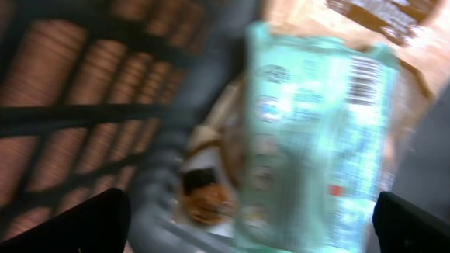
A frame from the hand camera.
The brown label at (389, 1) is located 15.2 centimeters from the end effector's fingertips.
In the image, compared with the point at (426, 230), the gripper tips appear higher.
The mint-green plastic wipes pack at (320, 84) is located 6.6 centimeters from the end effector's fingertips.
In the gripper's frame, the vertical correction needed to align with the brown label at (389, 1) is 6.7 centimeters up.
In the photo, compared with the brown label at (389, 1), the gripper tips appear lower.
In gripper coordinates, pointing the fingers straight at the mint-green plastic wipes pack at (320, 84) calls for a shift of 3.6 centimeters right and 3.1 centimeters up.
